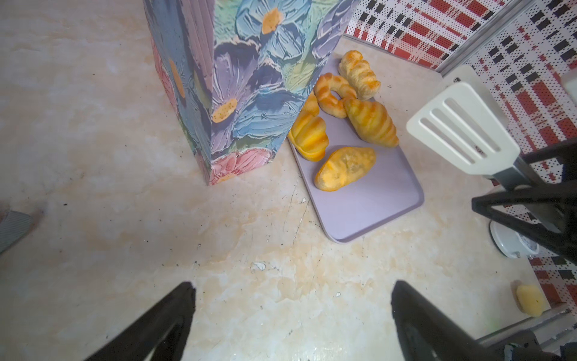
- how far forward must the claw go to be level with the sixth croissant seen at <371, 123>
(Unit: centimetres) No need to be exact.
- about 34 cm
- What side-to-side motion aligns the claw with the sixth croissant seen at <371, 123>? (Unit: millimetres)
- 161 mm to the right
